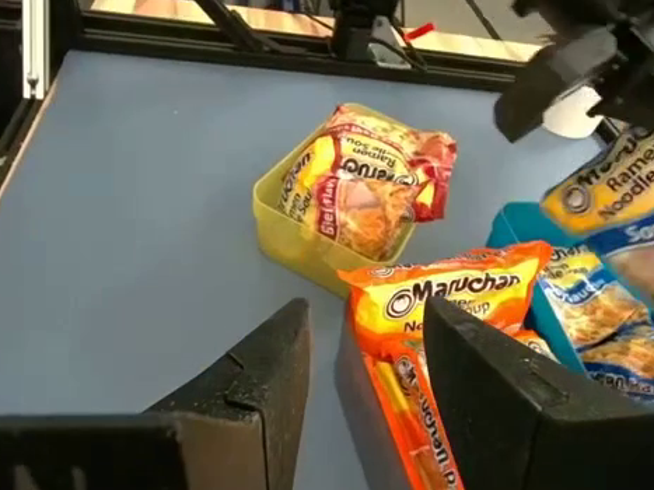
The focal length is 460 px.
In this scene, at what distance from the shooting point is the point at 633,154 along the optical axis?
25.9cm

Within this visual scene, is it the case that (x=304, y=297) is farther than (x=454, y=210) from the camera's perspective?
No

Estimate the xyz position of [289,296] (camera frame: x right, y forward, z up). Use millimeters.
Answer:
(-31, 376, -42)

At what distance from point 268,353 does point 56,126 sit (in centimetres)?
49.0

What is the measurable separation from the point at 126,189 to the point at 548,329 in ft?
1.245

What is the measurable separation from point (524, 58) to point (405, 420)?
73.2 cm

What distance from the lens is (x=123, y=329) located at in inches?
13.13

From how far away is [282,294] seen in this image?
37.7 centimetres

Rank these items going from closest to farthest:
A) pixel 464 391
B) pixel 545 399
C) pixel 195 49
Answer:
pixel 545 399, pixel 464 391, pixel 195 49

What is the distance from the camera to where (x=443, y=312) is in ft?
0.305

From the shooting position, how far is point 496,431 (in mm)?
70

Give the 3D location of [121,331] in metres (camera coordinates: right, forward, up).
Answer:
(-0.149, 0.332, -0.062)

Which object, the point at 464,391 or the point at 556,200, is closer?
the point at 464,391

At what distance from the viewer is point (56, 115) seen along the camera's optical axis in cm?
47.6

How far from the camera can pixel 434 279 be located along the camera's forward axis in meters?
0.274

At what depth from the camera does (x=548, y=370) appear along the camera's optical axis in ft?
0.223

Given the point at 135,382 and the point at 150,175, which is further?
the point at 150,175

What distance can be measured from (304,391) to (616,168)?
10.16 inches

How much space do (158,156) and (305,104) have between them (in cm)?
19.8

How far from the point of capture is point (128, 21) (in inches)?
22.88

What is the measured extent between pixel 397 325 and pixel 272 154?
28.1cm

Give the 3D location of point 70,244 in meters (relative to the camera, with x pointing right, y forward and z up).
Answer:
(-0.209, 0.374, 0.001)

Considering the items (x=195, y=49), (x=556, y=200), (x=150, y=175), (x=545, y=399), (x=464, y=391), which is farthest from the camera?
(x=195, y=49)
